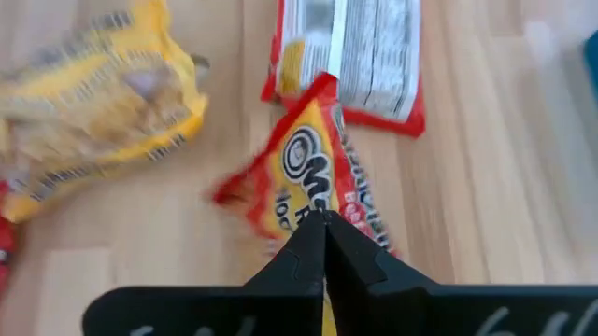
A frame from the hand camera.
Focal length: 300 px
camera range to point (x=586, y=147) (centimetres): 22.3
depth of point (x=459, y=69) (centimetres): 23.8
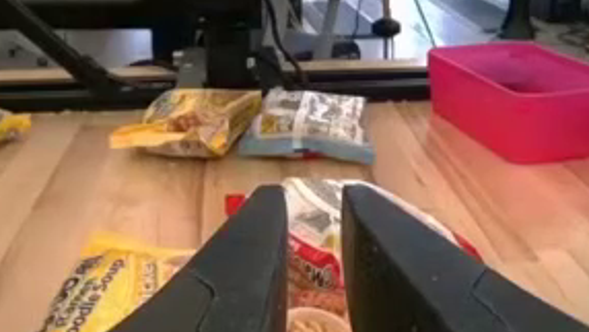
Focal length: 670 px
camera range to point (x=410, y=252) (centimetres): 8.2
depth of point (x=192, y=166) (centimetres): 61.0
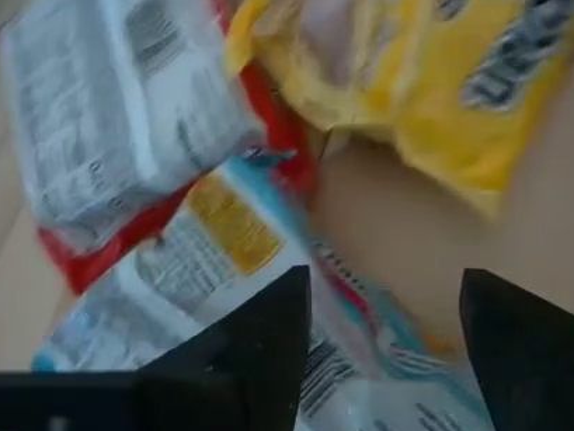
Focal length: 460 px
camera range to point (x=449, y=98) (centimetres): 12.5
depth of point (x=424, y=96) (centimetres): 12.7
